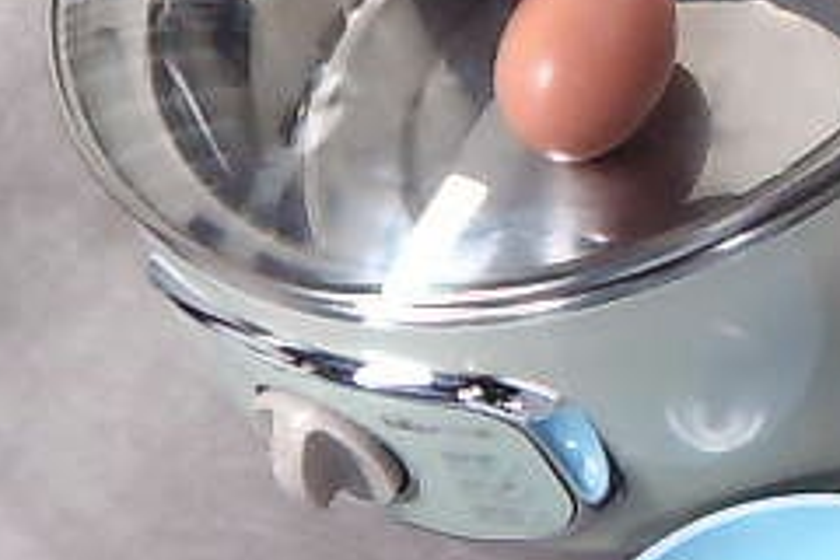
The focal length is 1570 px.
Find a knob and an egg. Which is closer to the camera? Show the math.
Knob: at (320, 453), depth ≈ 35.6 cm
Egg: at (586, 57), depth ≈ 40.3 cm
Depths: 35.6 < 40.3
Closer to the camera: knob
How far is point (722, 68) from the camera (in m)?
0.458
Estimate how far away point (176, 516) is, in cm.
46.7
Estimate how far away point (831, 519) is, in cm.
34.8
